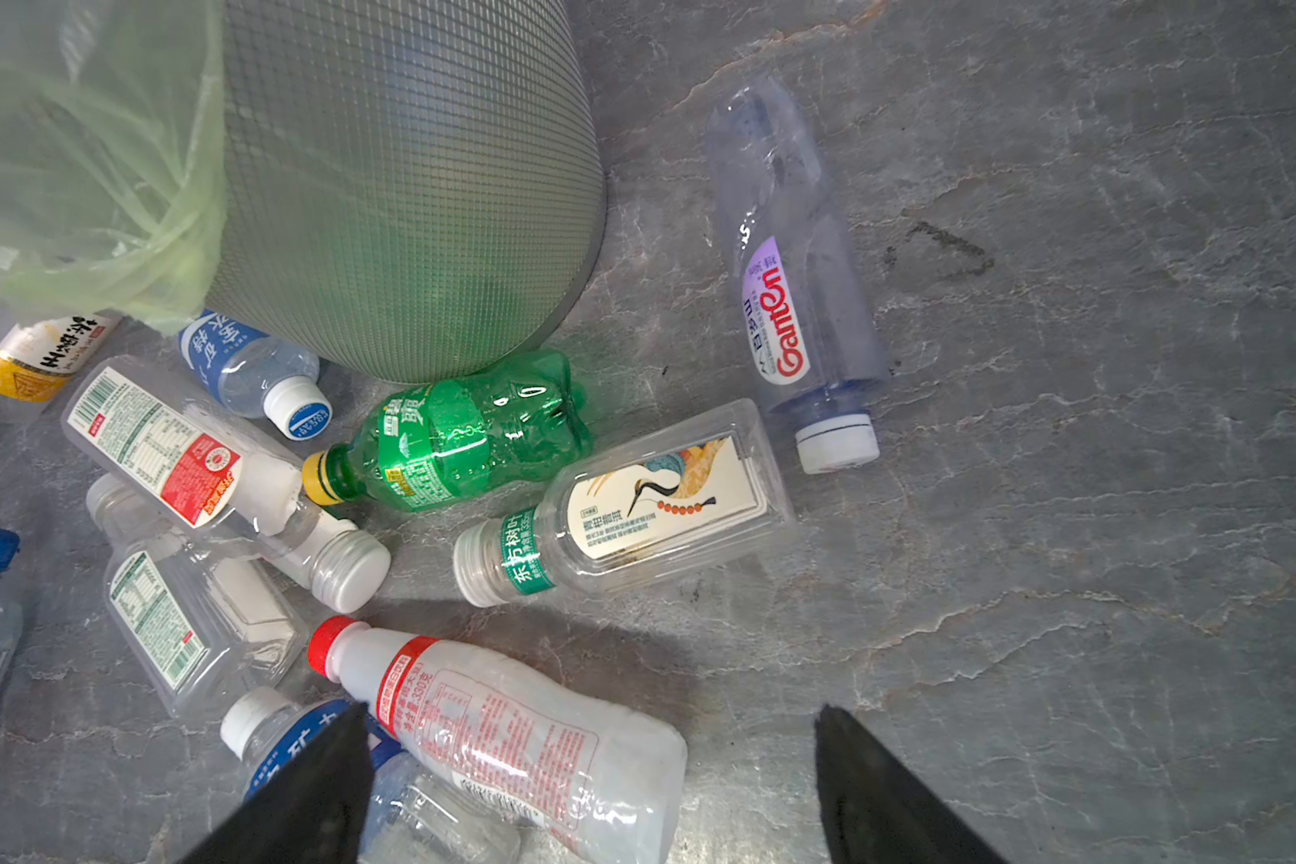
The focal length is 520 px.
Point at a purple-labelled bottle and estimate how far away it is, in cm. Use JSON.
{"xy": [787, 278], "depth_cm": 23.0}
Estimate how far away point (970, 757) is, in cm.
22.3
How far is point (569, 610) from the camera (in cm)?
27.9
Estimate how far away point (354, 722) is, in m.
0.09
